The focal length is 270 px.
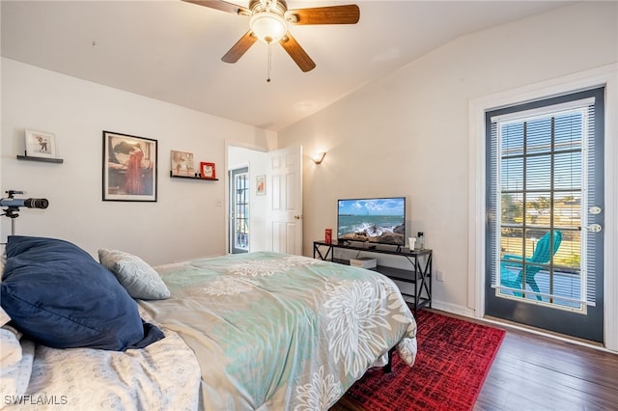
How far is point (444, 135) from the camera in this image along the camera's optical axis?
9.77ft

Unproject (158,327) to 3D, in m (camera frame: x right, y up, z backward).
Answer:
(-0.57, -0.47, -1.02)

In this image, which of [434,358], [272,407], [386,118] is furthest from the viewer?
[386,118]

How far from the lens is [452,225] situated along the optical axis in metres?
2.92

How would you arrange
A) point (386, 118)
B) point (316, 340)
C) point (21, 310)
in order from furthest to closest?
point (386, 118)
point (316, 340)
point (21, 310)

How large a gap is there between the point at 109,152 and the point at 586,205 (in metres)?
4.73

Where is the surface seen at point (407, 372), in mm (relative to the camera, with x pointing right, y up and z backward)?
(670, -1135, -1821)

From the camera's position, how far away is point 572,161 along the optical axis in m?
2.35

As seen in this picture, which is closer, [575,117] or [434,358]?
[434,358]

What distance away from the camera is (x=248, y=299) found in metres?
1.31

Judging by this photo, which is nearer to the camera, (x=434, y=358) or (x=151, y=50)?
(x=434, y=358)

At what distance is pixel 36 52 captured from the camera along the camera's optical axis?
245 cm

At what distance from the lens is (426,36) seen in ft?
9.12

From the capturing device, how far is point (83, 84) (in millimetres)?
2887

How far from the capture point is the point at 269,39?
1964 millimetres

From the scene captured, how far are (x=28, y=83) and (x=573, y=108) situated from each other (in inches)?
197

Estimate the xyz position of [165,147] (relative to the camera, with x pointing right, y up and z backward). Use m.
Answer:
(-1.89, 0.77, -3.55)

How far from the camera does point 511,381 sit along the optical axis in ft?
5.73

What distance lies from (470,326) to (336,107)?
319cm

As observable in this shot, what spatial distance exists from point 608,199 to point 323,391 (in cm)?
265

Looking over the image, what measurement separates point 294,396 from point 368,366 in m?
0.58

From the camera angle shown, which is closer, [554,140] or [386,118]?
[554,140]

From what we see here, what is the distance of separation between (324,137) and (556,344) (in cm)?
344
